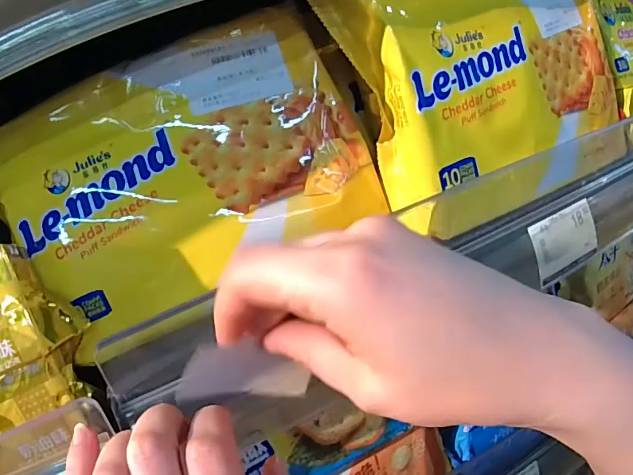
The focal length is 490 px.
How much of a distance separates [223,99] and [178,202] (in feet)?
0.210

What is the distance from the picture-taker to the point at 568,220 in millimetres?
295

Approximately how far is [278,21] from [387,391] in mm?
216

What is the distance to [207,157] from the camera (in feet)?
0.859

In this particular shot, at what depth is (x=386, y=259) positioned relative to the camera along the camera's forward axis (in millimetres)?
146

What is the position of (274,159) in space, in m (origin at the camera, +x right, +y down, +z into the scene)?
(-0.022, -0.043, 0.270)

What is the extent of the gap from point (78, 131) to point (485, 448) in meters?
0.346

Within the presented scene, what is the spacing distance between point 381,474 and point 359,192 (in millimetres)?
182

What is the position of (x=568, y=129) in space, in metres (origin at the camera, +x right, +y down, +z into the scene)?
(0.178, -0.081, 0.306)

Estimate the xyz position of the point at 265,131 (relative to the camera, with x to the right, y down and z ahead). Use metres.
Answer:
(-0.027, -0.060, 0.269)

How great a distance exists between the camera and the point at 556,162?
0.302 meters

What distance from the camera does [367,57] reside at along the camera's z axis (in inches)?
10.26

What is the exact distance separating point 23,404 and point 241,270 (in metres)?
0.139

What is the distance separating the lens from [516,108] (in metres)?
0.281

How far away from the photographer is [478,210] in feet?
0.909

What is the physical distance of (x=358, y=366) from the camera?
0.525ft

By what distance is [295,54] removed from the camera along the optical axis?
0.271m

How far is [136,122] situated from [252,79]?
0.228 ft
